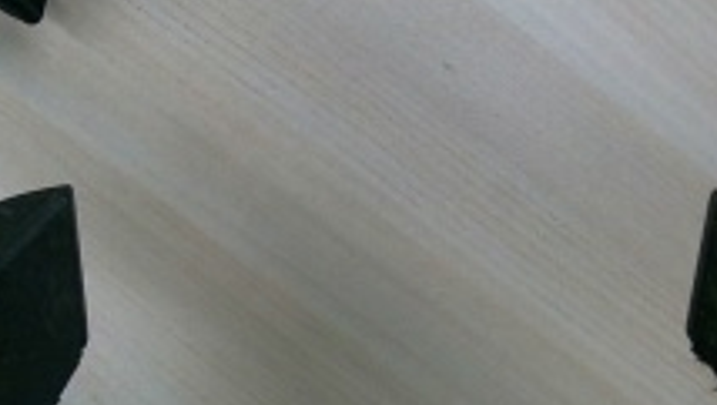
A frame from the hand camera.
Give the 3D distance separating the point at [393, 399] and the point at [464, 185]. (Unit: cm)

5.2 cm

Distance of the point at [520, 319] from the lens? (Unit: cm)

17.4 cm

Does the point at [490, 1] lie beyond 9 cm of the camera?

Yes

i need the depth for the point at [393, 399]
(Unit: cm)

16.9 cm

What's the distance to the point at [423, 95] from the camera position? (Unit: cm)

16.9 cm

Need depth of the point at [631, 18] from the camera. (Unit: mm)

178 mm

